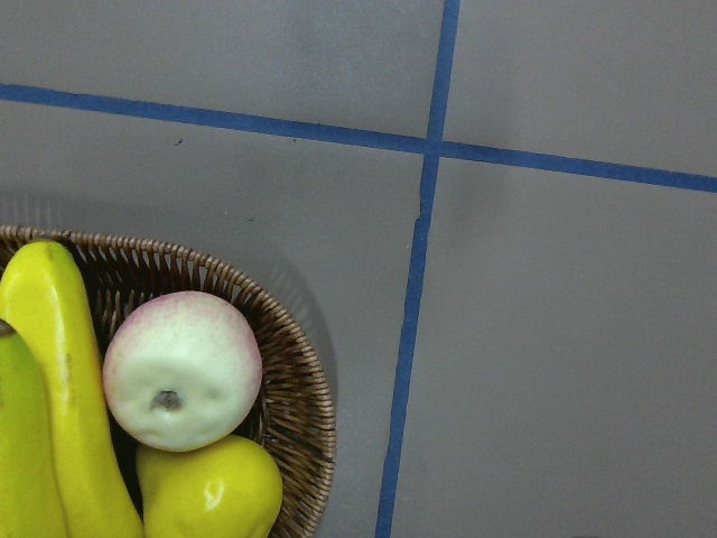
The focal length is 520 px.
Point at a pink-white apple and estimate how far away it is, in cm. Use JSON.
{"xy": [183, 371], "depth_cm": 25.1}
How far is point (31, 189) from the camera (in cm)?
31.9
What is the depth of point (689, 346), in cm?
34.5
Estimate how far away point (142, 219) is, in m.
0.323
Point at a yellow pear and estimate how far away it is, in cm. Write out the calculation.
Pixel: (212, 491)
Endpoints: (141, 487), (282, 487)
Size in the image = 282 - 141 = 141 px
Physical size ≈ 7.4 cm
Distance from the camera = focal length * physical size / size in the image = 520 * 7.4 / 141 = 27.3 cm
